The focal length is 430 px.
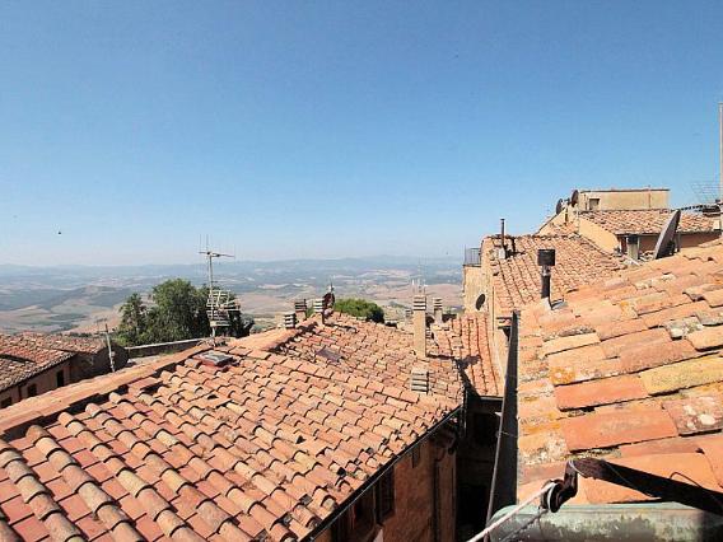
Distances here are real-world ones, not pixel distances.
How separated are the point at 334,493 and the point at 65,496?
10.1ft

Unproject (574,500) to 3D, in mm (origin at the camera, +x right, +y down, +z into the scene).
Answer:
(929, 1001, 1840)

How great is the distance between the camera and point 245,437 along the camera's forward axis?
22.2 ft

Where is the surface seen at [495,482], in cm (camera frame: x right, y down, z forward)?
(69, 109, 219)

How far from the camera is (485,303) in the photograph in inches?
908

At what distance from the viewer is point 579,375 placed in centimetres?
301

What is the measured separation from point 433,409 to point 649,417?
7.05 meters

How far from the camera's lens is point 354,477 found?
20.4ft

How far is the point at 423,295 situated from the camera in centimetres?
1535

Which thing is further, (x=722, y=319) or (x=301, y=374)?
(x=301, y=374)

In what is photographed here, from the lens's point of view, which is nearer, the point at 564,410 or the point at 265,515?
the point at 564,410

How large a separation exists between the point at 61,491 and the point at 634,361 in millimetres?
5916

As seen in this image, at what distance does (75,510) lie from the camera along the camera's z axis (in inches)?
185

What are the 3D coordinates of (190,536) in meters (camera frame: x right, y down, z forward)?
(-1.77, 2.75, 4.53)

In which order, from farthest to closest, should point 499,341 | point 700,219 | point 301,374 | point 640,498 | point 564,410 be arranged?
point 700,219 > point 499,341 > point 301,374 > point 564,410 > point 640,498

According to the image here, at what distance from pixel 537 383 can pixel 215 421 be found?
5.39 meters

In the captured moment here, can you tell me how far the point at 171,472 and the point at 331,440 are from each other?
2480mm

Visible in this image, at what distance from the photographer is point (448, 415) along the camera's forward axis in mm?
8983

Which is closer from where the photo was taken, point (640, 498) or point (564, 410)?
point (640, 498)

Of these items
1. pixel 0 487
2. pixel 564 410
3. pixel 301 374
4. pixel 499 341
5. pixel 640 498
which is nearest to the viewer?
pixel 640 498

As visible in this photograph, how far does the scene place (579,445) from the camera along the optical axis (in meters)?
2.28

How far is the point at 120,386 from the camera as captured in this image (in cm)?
764

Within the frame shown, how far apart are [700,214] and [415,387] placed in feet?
75.7
